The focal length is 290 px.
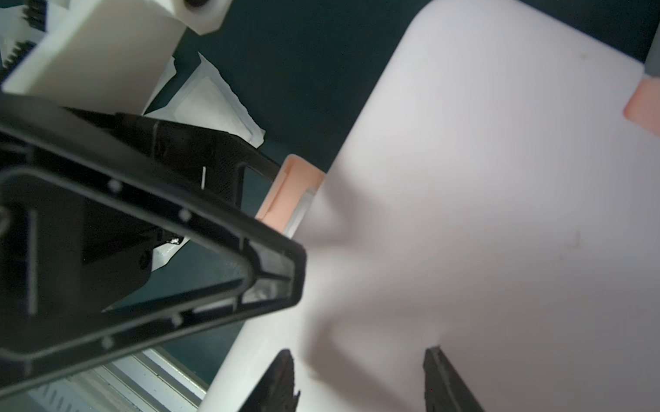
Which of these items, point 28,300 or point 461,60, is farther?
point 461,60

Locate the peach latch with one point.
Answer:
(289, 191)

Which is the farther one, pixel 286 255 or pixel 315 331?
pixel 315 331

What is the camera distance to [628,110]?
0.084 metres

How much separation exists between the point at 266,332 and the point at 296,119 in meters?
0.203

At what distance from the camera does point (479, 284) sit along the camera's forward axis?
0.096 metres

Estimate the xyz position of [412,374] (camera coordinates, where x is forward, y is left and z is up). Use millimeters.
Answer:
(100, -29, -55)

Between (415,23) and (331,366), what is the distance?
0.120 metres

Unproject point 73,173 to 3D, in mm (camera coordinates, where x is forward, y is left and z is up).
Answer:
(67, 55, 7)

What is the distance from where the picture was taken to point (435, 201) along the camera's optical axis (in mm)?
98

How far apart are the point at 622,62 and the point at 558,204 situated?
0.150 feet

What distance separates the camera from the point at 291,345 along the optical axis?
11.0 cm

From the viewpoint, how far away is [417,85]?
0.099 m

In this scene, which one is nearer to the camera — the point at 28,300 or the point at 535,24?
the point at 28,300

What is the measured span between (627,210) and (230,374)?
148 millimetres

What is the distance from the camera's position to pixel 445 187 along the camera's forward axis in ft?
0.319

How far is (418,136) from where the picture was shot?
9.9cm

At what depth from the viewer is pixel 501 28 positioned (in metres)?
0.094
